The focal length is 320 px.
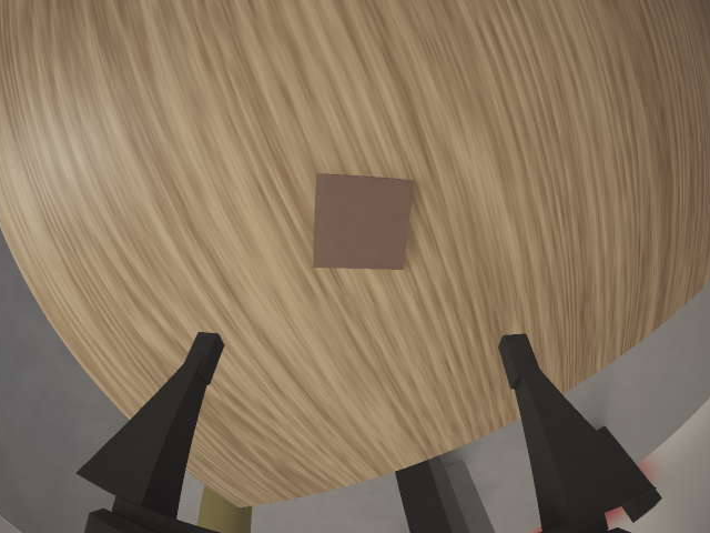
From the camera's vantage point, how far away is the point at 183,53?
0.472 feet

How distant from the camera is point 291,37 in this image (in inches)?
5.81

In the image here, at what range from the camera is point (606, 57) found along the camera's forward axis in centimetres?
15.3

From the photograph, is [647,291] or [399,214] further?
[647,291]

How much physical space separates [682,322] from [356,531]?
286.6 centimetres

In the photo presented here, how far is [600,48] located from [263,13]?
23.6cm

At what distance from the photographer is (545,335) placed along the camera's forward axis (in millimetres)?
245

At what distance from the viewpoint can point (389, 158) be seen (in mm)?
180

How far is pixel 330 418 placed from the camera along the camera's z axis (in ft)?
0.843

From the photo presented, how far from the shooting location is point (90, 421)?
1.143 feet

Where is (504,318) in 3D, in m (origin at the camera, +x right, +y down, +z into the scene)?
(0.117, 0.041, 0.232)

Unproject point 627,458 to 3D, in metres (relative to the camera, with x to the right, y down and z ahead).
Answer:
(1.857, 1.371, 1.380)

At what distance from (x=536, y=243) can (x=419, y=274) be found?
9.2 cm

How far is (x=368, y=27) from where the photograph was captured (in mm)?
148

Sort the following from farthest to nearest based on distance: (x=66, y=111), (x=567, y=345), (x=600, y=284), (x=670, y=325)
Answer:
(x=670, y=325) → (x=567, y=345) → (x=600, y=284) → (x=66, y=111)

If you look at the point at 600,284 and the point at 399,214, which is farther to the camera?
the point at 600,284

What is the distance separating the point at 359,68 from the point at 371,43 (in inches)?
0.65

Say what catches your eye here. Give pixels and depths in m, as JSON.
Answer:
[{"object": "tile", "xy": [361, 221], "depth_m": 0.190}]
